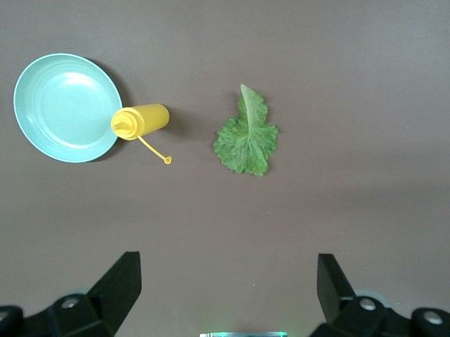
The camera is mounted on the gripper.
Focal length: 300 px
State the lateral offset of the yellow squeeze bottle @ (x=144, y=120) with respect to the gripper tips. Left by 0.145 m.
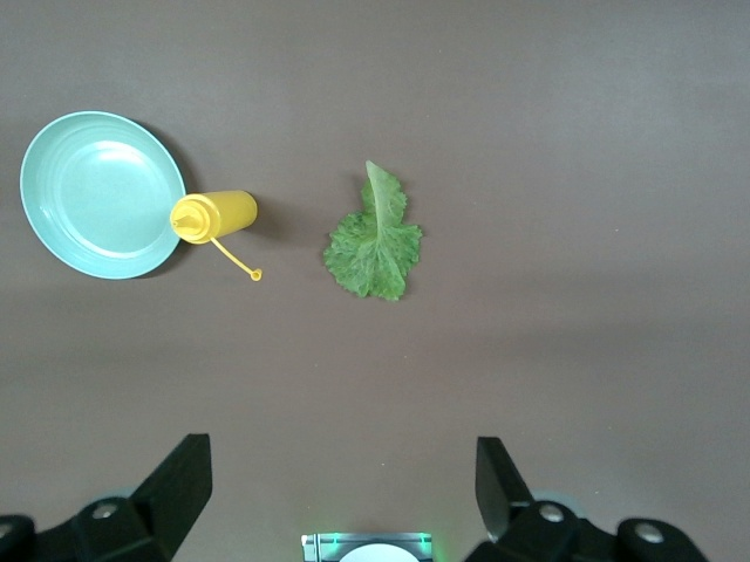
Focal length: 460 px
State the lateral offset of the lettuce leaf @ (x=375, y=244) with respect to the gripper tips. Right by 0.012 m.
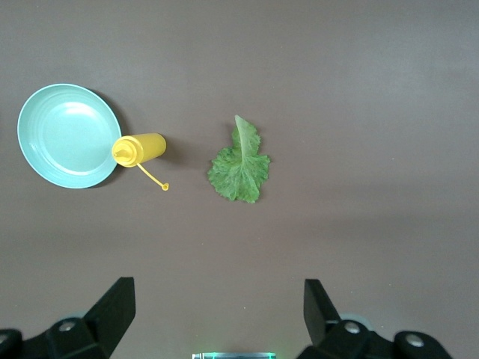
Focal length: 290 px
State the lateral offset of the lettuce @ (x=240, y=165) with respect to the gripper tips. Right by 0.013 m.
